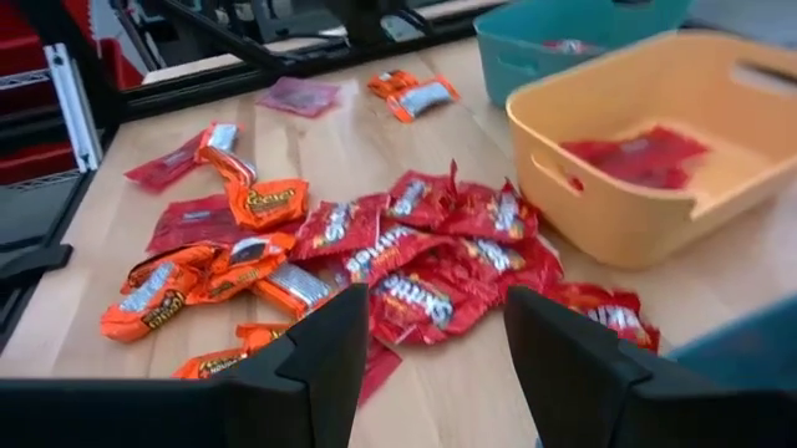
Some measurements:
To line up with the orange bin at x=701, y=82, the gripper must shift right.
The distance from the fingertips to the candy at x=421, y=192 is 22.8cm.
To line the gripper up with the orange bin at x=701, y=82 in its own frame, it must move 5.0cm up.
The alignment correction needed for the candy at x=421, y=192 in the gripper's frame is 0.6cm right and 3.5cm down.
